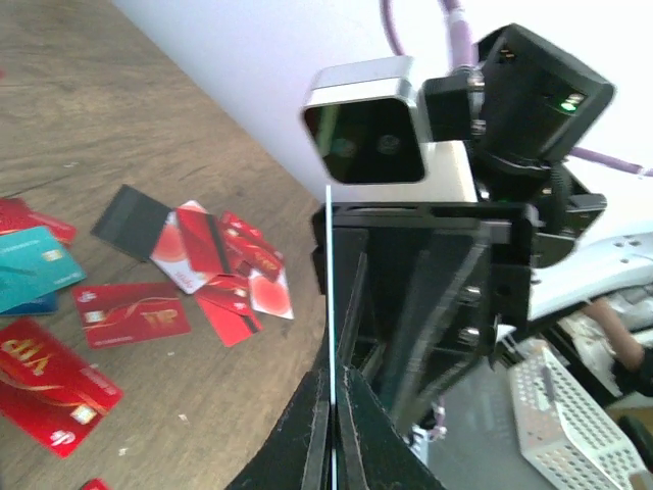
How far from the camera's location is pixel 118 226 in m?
0.369

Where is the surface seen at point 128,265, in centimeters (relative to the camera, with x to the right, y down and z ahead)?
(-17.9, 1.5, 35.0)

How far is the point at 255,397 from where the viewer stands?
0.355 m

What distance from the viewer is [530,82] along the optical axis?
0.187 metres

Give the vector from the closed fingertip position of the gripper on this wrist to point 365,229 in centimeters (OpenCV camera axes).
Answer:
(1.4, -4.3, 7.7)

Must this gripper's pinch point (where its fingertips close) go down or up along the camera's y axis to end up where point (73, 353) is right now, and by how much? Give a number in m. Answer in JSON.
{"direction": "down", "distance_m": 0.038}

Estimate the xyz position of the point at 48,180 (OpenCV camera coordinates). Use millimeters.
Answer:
(-248, -60, 347)

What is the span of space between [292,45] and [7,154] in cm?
45.7

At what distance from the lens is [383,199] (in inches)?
7.65

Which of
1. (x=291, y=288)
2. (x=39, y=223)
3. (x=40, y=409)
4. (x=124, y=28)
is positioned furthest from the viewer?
(x=124, y=28)

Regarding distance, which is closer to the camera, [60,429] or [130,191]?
[60,429]

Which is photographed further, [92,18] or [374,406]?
[92,18]

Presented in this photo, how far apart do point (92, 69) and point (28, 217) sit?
0.902 ft

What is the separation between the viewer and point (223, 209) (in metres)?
0.496

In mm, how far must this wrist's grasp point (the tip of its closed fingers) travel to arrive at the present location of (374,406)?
24

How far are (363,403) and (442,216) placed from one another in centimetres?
11.7

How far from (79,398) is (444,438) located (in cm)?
42.3

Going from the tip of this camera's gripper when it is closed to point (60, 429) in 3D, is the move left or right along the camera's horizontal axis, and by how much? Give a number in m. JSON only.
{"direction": "left", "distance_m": 0.166}

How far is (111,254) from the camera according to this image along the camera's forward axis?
1.134 ft

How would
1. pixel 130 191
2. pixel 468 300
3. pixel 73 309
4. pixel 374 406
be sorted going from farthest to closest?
pixel 130 191, pixel 73 309, pixel 468 300, pixel 374 406

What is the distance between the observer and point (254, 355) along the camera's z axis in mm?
385

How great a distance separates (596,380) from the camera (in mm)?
1250

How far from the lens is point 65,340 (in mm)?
276

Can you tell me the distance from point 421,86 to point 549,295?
32.6 centimetres

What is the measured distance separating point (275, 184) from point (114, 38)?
31.2 cm

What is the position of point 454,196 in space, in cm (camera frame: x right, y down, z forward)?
(5.9, -2.5, 18.9)
